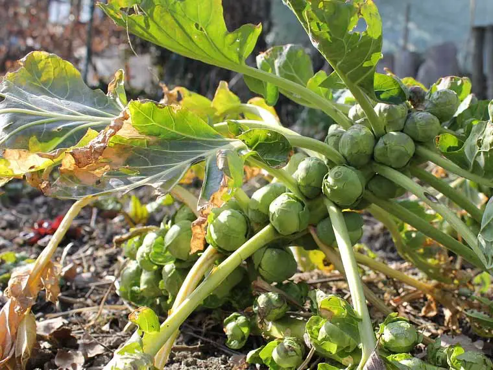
Input: Judging from the image, how far is the plant stem at pixel (352,281) from the brussels sprout at pixel (398,334), in meters? Roughly is fine. Just the number.
Output: 0.06
Input: Let's figure out how wide the green leaf at pixel (284,69) is. Report lengths in meters. Roughly is fine. Just the number.
Output: 0.08
Input: how far away is the brussels sprout at pixel (398,334) from the camera in this shot
Report lengths in meters. Roughly is fine. Just the number.
Output: 0.67
Input: Width of the brussels sprout at pixel (398,334) please. Report lengths in meters. Roughly is fine. Just the number.
Output: 0.03
Input: How long would a straight line from the green leaf at pixel (284,69) to the dried leaf at pixel (25,339) be, in meters? Roughly is fine. Just the number.
Output: 0.41
